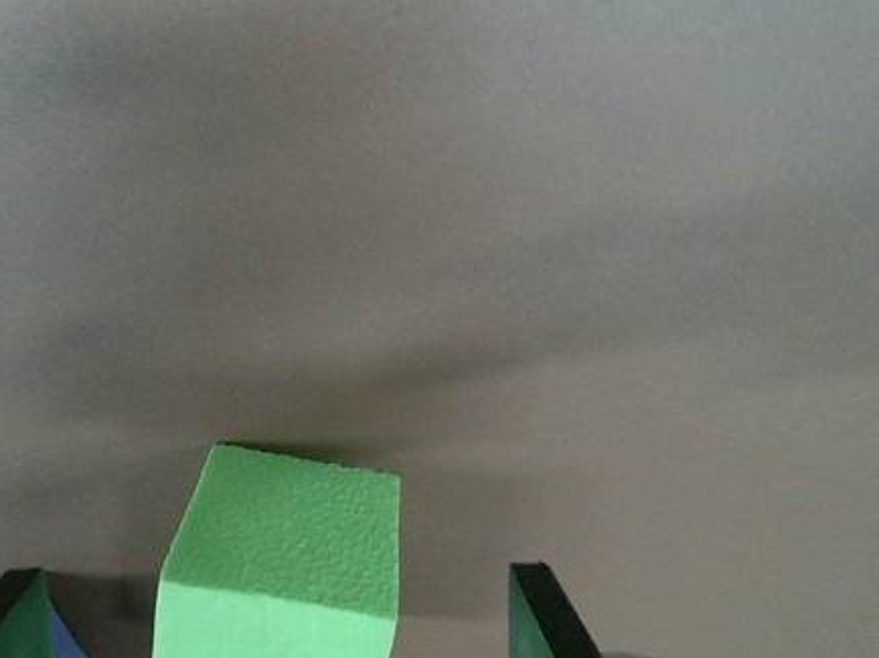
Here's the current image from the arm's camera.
### What translation, sideways and vertical only, points the jaws at the green block at (280,576)?
0.1 inches to the left, then 0.7 inches down

### what's the forward distance to the green block at (280,576) from the fingertips along the tool axis
1. 1.4 inches
2. 0.7 inches
1

